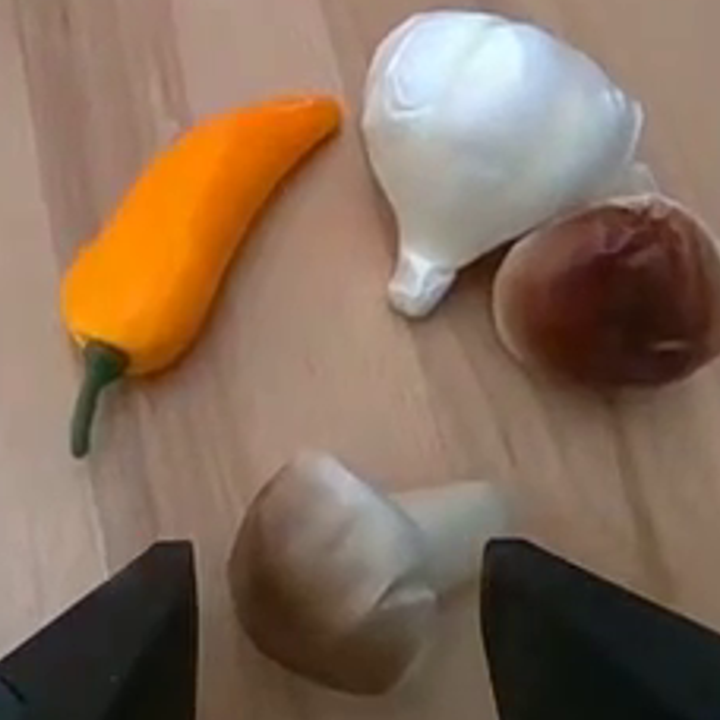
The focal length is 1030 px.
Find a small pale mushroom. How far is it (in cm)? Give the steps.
Location: (352, 557)
Edges: (258, 498), (436, 606)
Apparent size = sqrt((436 - 258)^2 + (606 - 498)^2) = 208 px
Actual size: about 2.3 cm
Depth = focal length * actual size / apparent size = 1030 * 2.3 / 208 = 11.4 cm
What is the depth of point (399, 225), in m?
0.146
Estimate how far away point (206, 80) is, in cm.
15.1
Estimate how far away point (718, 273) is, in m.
0.124
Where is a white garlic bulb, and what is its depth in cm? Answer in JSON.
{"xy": [500, 118], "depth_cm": 11.9}
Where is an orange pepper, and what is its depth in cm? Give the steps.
Location: (143, 279)
Edges: (115, 216), (217, 285)
Apparent size = sqrt((217 - 115)^2 + (285 - 216)^2) = 123 px
Actual size: about 1.6 cm
Depth = focal length * actual size / apparent size = 1030 * 1.6 / 123 = 13.4 cm
